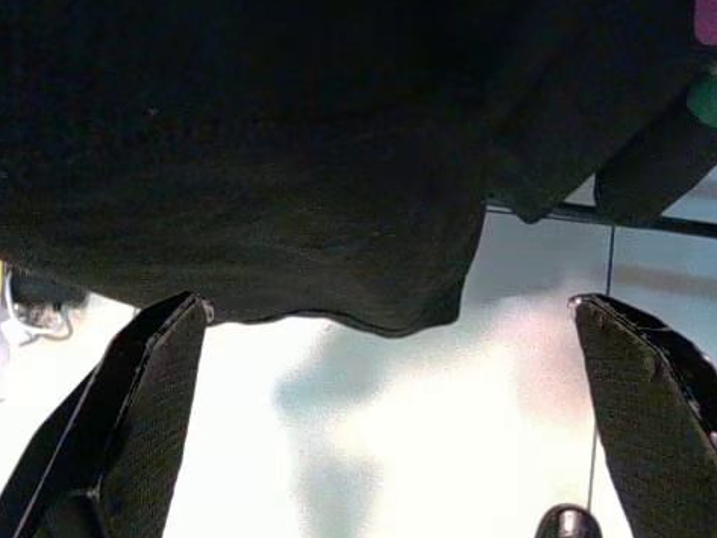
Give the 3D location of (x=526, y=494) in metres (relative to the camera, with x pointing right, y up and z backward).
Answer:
(0.179, -0.240, -0.674)

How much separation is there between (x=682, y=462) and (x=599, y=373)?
31 mm

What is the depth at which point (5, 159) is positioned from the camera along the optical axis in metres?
0.08

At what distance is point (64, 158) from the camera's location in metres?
0.09

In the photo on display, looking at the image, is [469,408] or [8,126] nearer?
[8,126]

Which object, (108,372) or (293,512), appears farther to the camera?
(293,512)

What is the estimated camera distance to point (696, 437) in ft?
0.26

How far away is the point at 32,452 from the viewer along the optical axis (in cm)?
7.4

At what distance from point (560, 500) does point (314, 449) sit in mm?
270

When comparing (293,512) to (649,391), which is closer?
(649,391)

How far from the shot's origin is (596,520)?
659 millimetres

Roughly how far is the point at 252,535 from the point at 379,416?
7.84 inches

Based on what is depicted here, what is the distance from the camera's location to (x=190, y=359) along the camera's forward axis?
10.9 centimetres

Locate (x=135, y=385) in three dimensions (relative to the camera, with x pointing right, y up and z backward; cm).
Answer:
(-3.0, -1.5, -8.3)

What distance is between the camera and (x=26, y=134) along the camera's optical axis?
81 mm

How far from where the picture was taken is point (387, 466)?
702 millimetres

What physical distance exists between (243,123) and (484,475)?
65.6 centimetres

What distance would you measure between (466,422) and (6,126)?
663 mm

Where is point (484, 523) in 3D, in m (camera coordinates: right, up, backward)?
(0.135, -0.271, -0.678)

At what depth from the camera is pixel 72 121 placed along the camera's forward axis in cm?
8.2

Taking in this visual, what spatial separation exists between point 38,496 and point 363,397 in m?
0.66
